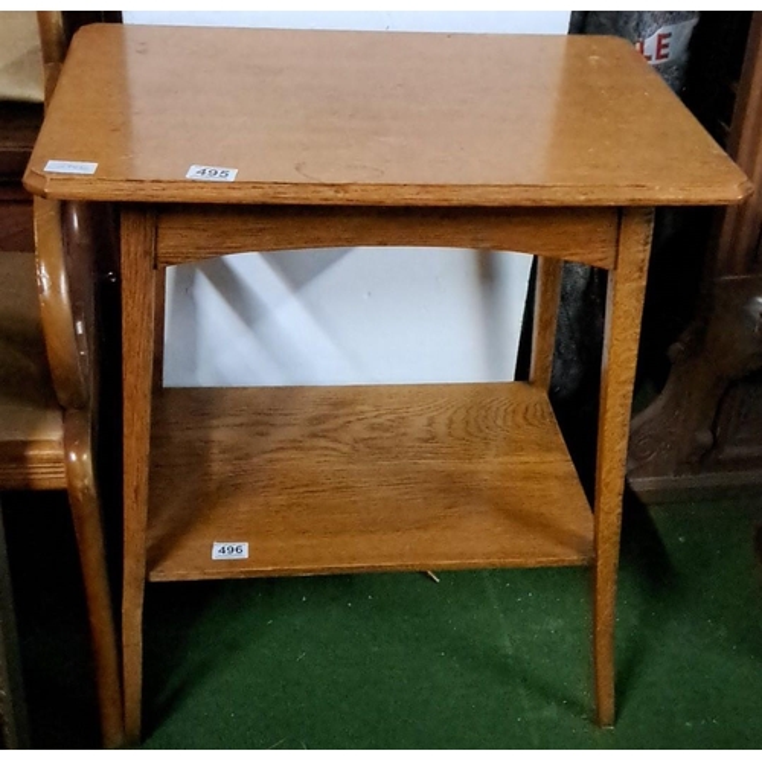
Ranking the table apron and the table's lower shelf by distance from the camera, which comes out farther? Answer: table's lower shelf
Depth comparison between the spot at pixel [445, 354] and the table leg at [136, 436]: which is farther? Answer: spot at pixel [445, 354]
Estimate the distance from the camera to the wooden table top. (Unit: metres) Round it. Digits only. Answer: 1.5
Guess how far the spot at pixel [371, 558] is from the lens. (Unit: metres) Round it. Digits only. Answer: 1.7
